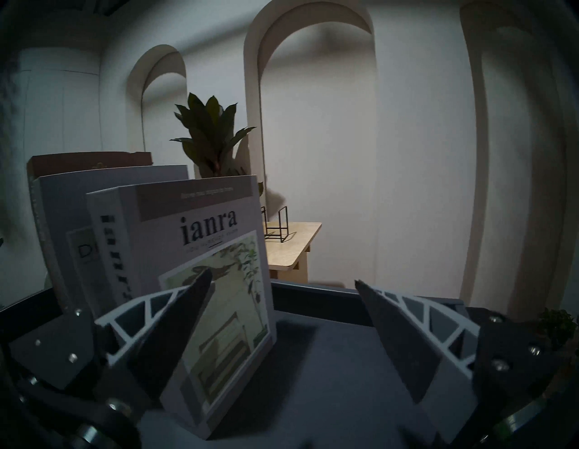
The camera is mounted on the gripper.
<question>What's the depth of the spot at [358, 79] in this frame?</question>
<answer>1247 millimetres</answer>
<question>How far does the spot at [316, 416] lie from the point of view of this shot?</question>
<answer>184 millimetres</answer>
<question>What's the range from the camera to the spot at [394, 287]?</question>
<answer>1272 millimetres</answer>
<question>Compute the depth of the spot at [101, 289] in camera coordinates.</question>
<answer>168 millimetres</answer>
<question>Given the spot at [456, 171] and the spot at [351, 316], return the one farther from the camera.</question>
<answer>the spot at [456, 171]</answer>
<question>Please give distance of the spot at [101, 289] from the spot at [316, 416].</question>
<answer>227 millimetres</answer>
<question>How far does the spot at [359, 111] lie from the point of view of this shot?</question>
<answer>1290 millimetres</answer>
